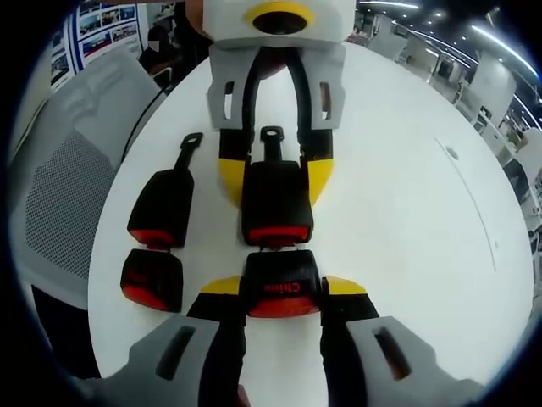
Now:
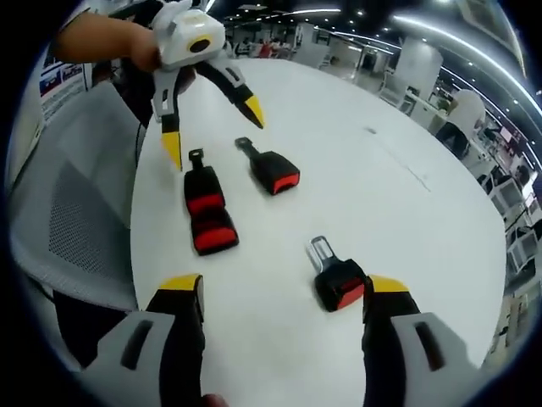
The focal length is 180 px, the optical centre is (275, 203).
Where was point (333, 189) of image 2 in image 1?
[384, 252]
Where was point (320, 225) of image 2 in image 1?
hidden
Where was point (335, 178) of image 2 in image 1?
[395, 230]
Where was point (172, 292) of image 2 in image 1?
on the gripper
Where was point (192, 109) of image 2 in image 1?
hidden
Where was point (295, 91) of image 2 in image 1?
[367, 77]
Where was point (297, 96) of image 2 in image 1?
[368, 82]
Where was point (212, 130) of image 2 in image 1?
hidden
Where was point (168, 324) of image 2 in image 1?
on the gripper
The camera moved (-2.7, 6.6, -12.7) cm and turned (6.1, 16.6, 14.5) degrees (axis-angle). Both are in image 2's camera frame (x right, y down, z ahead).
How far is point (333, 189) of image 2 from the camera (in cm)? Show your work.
Match in image 1: (384, 252)
Lens distortion: too large to triangulate
Estimated depth ~ 29.3 cm
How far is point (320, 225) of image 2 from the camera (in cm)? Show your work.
Match in image 1: hidden, so can't triangulate
Estimated depth ~ 24.2 cm
